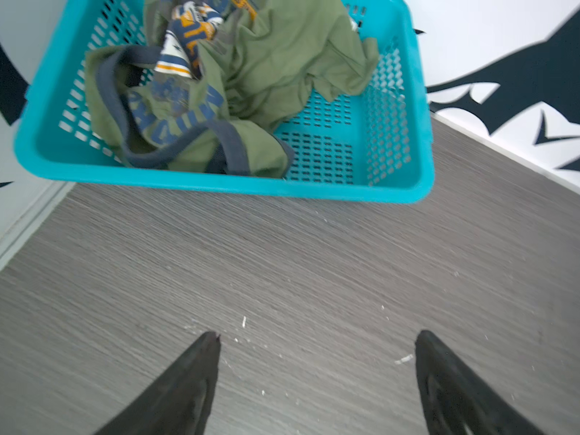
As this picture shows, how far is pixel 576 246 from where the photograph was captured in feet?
1.100

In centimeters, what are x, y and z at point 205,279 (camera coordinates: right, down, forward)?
(-9.4, 6.5, 28.7)

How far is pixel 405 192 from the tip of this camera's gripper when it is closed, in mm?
173

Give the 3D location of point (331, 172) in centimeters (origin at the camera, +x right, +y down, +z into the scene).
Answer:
(5.8, -5.8, 32.8)

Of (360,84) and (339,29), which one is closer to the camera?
(339,29)

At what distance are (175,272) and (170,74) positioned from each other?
0.195 m

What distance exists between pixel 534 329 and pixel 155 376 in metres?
0.454

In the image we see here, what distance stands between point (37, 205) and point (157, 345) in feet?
0.664

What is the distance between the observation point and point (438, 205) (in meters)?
0.335

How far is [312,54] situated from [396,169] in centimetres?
16.9

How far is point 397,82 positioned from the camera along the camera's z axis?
279 millimetres

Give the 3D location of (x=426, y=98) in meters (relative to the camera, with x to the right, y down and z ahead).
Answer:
(0.148, -0.121, 0.248)

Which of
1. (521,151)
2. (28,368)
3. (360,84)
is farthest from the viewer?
(521,151)

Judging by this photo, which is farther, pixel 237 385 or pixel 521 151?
pixel 521 151

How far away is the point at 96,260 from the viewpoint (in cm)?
28.7

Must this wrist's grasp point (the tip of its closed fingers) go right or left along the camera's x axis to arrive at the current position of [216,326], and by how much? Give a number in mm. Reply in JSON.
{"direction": "left", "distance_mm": 85}

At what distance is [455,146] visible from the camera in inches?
14.45

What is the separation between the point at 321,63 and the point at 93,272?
0.353 meters

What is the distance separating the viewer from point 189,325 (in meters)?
0.273

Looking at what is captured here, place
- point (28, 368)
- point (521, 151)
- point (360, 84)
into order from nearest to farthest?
point (28, 368), point (360, 84), point (521, 151)

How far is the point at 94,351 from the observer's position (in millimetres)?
263

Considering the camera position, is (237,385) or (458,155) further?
(458,155)

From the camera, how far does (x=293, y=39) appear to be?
291mm

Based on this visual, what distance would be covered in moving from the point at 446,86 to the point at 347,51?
191 mm

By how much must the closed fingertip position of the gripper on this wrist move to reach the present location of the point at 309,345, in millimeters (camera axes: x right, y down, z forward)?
(15, 85, 178)

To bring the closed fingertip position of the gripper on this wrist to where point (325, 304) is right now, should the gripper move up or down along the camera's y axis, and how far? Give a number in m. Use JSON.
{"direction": "down", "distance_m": 0.048}

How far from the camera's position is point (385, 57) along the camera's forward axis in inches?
12.11
